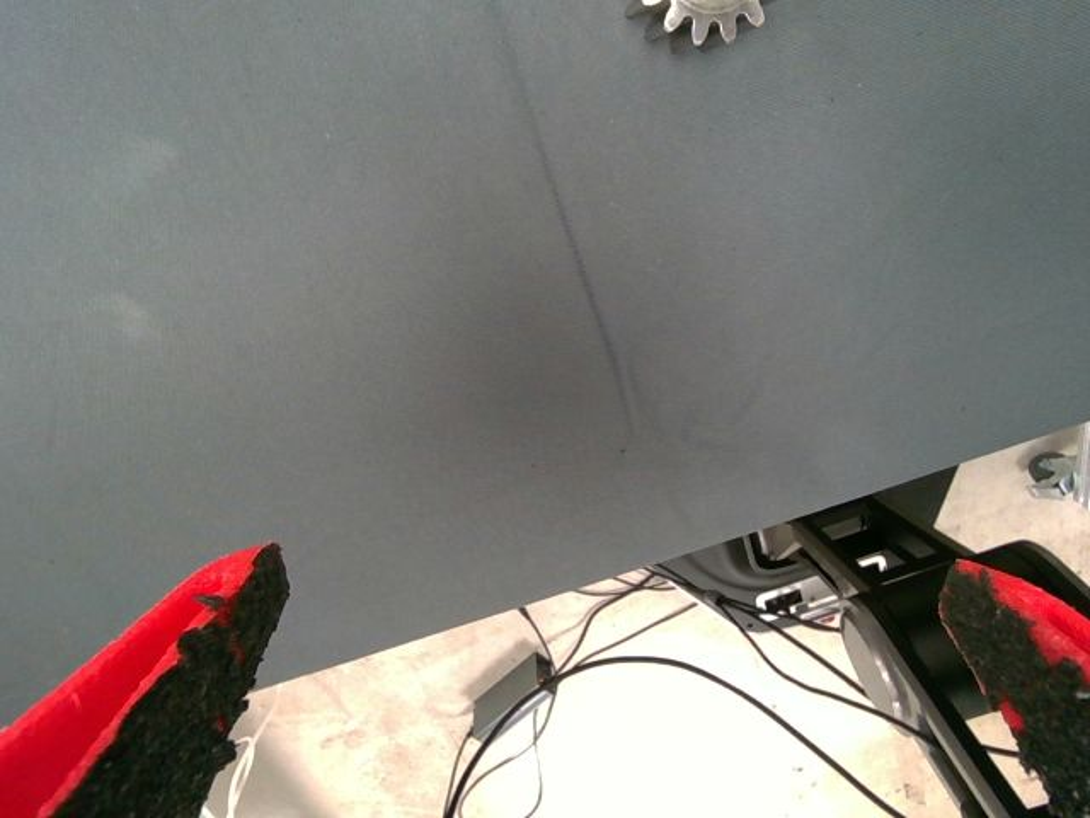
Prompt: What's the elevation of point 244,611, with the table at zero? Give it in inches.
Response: It's 7.7 inches up.

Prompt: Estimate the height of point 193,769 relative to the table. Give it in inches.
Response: It's 8.4 inches up.

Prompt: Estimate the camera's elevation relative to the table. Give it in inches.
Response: It's 10.5 inches up.

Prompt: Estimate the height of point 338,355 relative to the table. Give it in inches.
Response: Its height is 0.0 inches.

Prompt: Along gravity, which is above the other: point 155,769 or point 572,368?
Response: Point 155,769 is higher.

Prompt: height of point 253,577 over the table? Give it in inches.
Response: It's 7.6 inches up.

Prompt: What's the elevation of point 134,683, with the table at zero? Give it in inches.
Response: Its height is 8.4 inches.

